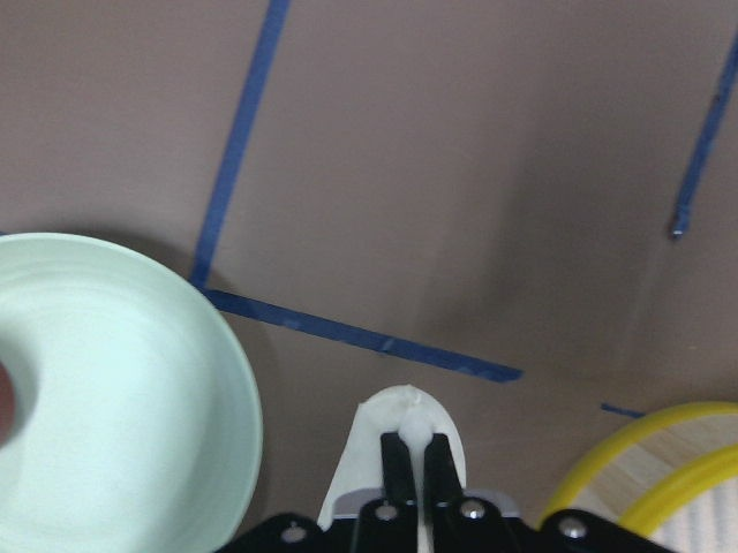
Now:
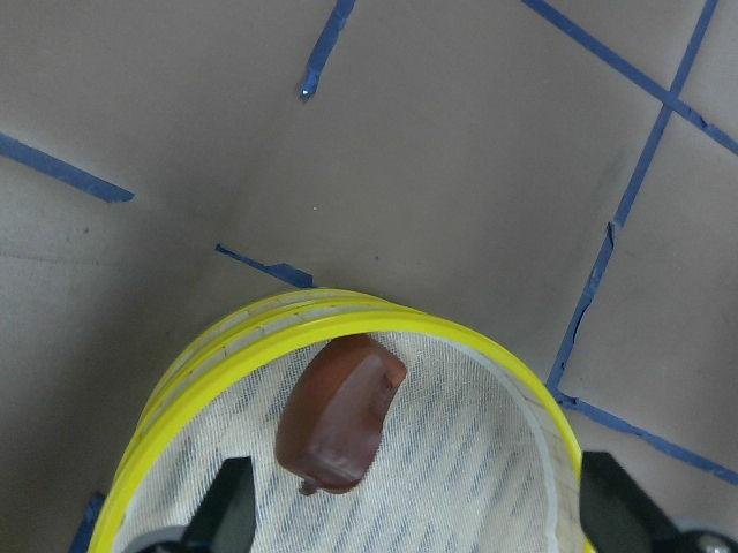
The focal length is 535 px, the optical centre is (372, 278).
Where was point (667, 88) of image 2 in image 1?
out of view
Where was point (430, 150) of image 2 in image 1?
out of view
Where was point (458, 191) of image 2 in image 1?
out of view
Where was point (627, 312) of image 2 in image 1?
out of view
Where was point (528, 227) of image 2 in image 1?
out of view
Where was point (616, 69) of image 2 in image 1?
out of view
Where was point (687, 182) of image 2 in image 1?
out of view
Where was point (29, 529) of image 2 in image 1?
out of view
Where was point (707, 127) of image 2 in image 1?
out of view
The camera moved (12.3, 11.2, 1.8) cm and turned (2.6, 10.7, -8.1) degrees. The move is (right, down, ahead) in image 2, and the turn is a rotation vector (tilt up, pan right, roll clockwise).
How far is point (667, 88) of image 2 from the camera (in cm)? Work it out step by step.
Same point in image 1: out of view, so can't triangulate
Depth by eye ≈ 39.8 cm
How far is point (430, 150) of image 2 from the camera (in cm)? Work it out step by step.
Same point in image 1: out of view, so can't triangulate
Depth by eye ≈ 34.6 cm
